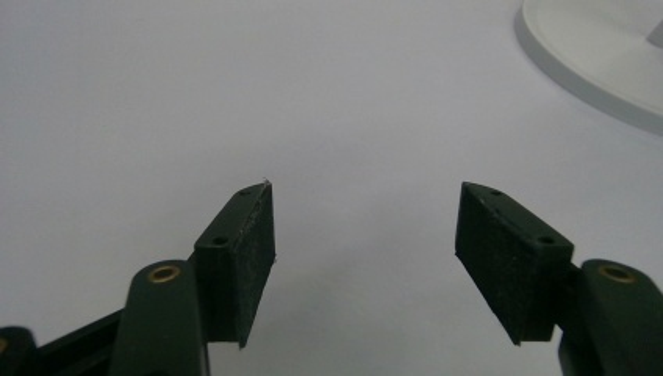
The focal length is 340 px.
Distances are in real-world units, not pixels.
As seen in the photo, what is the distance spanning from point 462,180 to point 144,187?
0.517ft

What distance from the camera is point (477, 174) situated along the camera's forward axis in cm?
17.9

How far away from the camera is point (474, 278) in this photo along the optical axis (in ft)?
0.30

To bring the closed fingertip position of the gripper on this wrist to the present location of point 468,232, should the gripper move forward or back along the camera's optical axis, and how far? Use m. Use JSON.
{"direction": "back", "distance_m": 0.020}

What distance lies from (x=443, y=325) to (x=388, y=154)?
0.09m

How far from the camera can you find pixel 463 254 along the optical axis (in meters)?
0.10

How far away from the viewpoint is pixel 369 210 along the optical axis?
0.529ft

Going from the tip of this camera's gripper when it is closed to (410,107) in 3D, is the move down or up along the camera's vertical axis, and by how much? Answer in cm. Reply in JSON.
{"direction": "up", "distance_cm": 5.7}

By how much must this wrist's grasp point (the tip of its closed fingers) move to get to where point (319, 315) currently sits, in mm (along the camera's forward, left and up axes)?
(18, 14, -42)

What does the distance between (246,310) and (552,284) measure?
0.07 meters

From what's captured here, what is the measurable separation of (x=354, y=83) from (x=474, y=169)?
0.09 metres

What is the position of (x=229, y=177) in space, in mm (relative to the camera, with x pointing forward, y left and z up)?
(167, 51, 5)

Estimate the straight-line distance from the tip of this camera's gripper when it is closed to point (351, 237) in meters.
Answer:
0.04

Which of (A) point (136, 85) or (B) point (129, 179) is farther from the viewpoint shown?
(A) point (136, 85)

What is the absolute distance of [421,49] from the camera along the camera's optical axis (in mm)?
248

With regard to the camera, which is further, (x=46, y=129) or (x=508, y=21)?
(x=508, y=21)

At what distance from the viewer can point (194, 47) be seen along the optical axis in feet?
0.76

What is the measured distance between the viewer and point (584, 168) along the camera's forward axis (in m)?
0.19

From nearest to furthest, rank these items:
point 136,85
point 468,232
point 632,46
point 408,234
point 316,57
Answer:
point 468,232 < point 408,234 < point 136,85 < point 316,57 < point 632,46

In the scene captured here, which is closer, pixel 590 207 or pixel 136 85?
pixel 590 207

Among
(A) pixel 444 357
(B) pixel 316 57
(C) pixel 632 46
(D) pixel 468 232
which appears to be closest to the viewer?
(D) pixel 468 232

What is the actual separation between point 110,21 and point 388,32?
205 mm

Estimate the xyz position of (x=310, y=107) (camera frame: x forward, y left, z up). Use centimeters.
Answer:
(20.2, 1.3, 4.8)

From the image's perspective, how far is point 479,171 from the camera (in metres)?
0.18

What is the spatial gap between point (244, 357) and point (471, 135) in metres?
0.16

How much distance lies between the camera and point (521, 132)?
20.2 centimetres

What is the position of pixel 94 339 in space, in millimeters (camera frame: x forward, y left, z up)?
(61, 43, -27)
